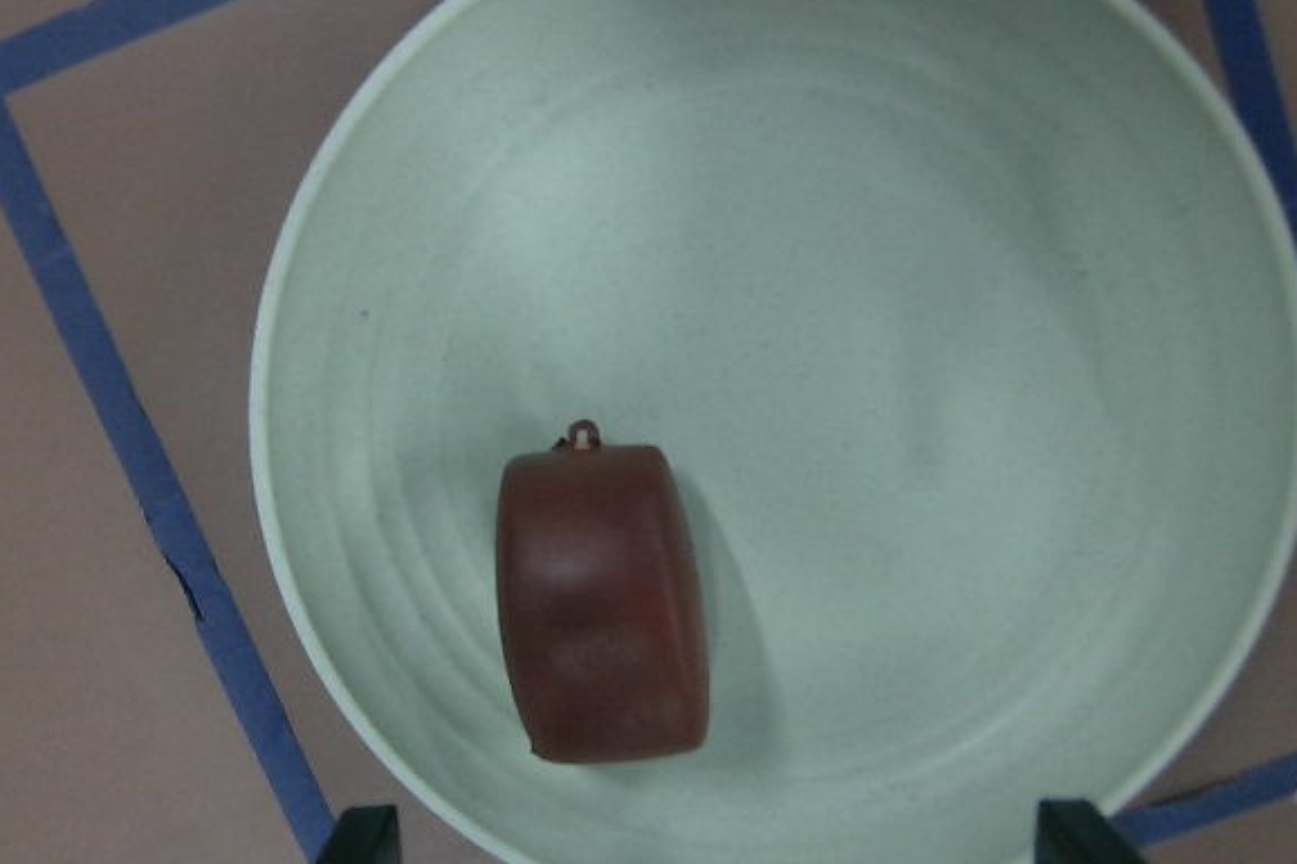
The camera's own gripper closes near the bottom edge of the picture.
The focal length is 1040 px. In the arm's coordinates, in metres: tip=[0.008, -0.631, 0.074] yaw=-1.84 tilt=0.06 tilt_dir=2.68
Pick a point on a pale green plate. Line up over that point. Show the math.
Pale green plate: at (844, 205)
Spot straight below the gripper: (699, 740)
Error right in the picture: about 0.031 m
Error up in the picture: about 0.099 m
Picture right, in the arm's axes = (cos(yaw), sin(yaw)) = (cos(-1.84), sin(-1.84)) = (-0.266, -0.964)
Picture up, in the arm's axes = (-sin(yaw), cos(yaw)) = (0.964, -0.266)
Move = error right * picture right + error up * picture up = 0.031 * (-0.266, -0.964) + 0.099 * (0.964, -0.266) = (0.087, -0.056) m
Goal = tip + move = (0.008, -0.631) + (0.087, -0.056) = (0.095, -0.687) m
Length of the move = sqrt(0.087^2 + (-0.056)^2) = 0.103 m
Lined up to begin with (within 0.02 m)? 0.103 >= 0.02, so no
